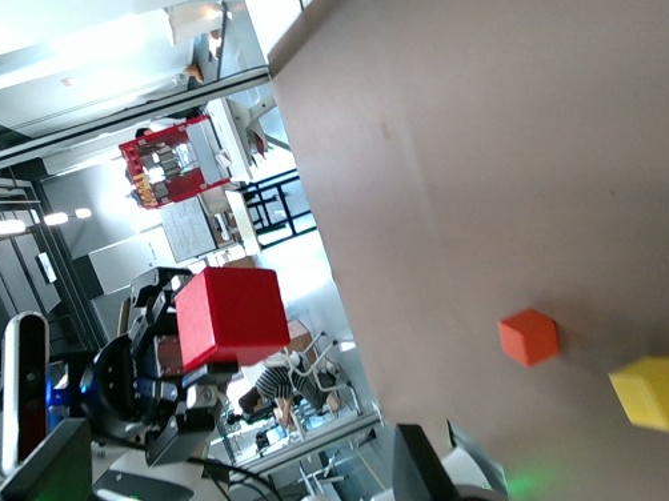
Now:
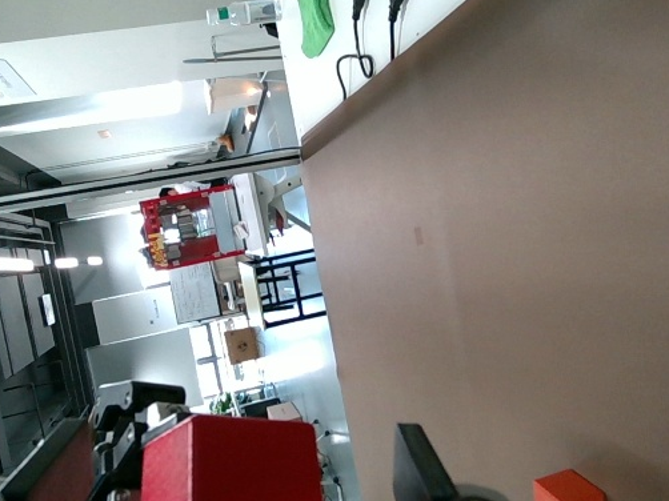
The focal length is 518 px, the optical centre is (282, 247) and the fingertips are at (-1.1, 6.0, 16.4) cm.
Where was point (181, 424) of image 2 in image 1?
[196, 277]
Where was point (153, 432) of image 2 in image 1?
[178, 290]
